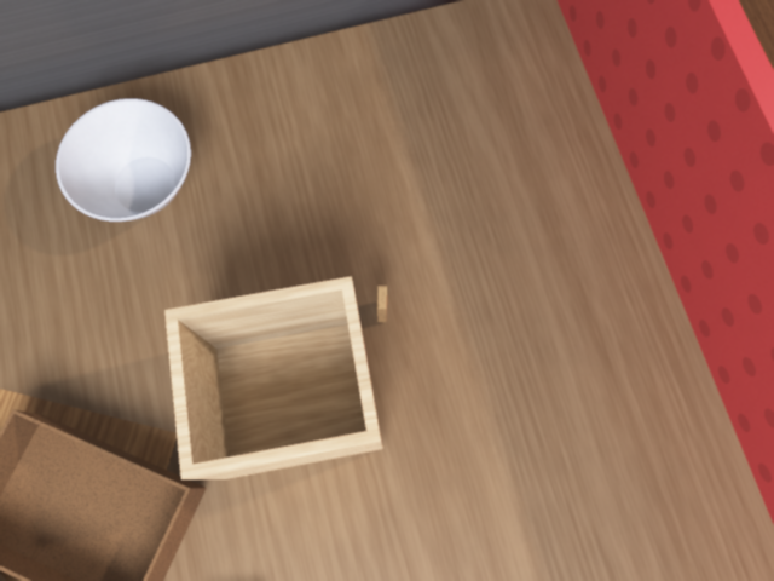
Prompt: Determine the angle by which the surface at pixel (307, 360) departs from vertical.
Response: 90 deg.

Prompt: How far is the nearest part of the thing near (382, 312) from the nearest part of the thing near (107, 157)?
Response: 7.9 inches.

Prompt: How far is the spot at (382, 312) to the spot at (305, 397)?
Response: 4.1 inches.

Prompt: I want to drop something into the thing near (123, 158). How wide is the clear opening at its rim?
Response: 4.6 inches.

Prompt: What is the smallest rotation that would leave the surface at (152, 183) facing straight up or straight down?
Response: 0 deg.

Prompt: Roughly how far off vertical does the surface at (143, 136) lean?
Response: 29 deg.

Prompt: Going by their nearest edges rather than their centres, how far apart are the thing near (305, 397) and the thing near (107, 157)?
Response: 4.5 inches.

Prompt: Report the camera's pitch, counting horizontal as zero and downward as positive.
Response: 74 deg.

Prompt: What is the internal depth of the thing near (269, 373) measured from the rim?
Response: 4.6 inches.

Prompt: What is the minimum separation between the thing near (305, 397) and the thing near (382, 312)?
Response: 0.6 inches.

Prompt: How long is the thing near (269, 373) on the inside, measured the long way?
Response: 4.9 inches.

